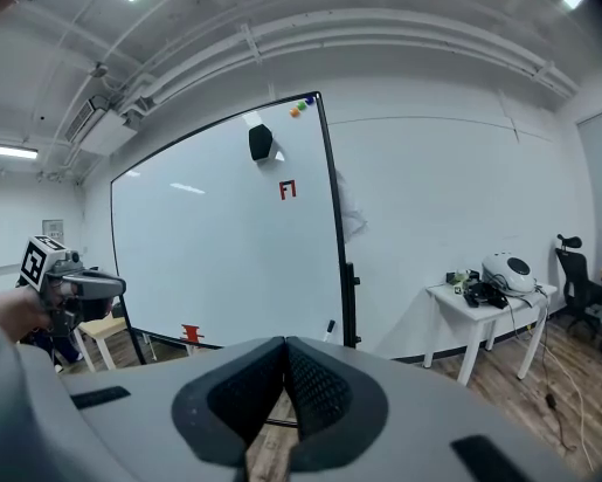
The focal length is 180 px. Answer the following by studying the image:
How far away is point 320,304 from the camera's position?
0.540 m

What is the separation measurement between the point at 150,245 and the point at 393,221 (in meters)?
1.623

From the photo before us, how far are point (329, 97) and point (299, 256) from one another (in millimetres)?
1618

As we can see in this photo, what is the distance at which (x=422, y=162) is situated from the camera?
1297 millimetres

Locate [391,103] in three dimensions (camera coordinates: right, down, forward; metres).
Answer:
(0.819, -1.223, 1.293)

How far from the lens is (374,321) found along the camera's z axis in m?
1.426

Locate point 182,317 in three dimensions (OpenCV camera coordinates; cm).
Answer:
(-51.7, 33.5, 63.2)

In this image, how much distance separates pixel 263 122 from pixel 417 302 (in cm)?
168.9

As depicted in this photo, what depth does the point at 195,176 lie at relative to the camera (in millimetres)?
592

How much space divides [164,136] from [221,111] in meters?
0.892

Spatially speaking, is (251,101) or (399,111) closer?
(399,111)

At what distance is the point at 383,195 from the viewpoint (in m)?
1.372

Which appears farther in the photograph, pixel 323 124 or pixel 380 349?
pixel 380 349

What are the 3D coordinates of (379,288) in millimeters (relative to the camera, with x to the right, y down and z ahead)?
(667, 391, 1409)

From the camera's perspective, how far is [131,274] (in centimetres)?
68.2

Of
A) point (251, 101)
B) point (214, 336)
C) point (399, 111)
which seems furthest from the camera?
point (251, 101)

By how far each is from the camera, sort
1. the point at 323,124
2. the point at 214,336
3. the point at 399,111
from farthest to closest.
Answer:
the point at 399,111 → the point at 214,336 → the point at 323,124

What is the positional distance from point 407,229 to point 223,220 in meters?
1.379

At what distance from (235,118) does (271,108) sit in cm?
14.0

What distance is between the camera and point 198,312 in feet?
2.023

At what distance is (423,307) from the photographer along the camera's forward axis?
134.9 cm

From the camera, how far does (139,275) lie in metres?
0.670

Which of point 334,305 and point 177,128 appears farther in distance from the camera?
point 177,128
